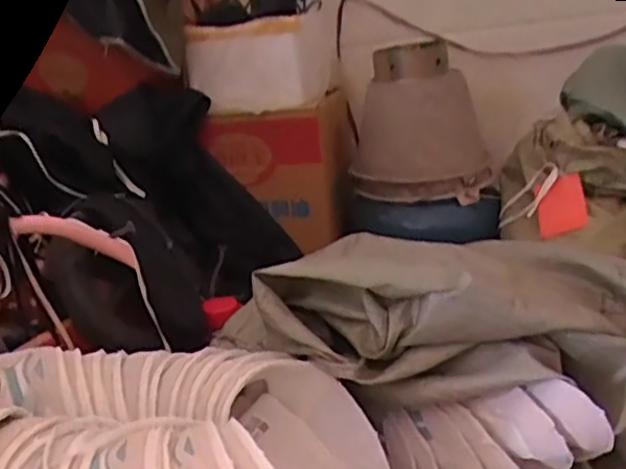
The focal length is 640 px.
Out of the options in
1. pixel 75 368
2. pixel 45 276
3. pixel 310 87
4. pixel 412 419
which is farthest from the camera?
pixel 310 87

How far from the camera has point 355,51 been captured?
1.20 m

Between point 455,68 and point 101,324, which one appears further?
point 455,68

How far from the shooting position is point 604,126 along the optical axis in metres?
1.15

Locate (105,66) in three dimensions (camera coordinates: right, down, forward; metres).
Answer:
(-0.369, -0.299, 1.134)

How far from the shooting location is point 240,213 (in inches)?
46.61

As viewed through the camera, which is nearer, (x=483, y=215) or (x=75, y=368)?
(x=75, y=368)

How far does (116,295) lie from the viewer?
898 mm

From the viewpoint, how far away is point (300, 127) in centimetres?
108.2

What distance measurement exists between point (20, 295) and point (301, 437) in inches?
16.57

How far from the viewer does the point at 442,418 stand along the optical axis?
73.6 cm

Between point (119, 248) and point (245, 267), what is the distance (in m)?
0.34

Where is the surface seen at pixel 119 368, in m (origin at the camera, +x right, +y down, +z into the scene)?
(-0.210, 0.145, 0.696)

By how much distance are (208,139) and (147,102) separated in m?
0.12

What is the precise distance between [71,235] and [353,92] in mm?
650

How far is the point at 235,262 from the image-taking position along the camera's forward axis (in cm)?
118.3

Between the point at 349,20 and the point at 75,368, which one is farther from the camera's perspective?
the point at 349,20

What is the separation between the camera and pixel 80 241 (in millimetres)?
864

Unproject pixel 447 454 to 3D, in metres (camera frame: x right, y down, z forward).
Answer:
(0.151, 0.247, 0.721)

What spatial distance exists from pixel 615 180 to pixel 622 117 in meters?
0.12

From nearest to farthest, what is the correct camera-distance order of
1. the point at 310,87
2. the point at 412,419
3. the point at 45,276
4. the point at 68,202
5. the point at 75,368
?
the point at 75,368, the point at 412,419, the point at 45,276, the point at 68,202, the point at 310,87

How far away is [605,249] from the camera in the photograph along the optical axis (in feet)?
3.63

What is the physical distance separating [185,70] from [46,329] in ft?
1.58
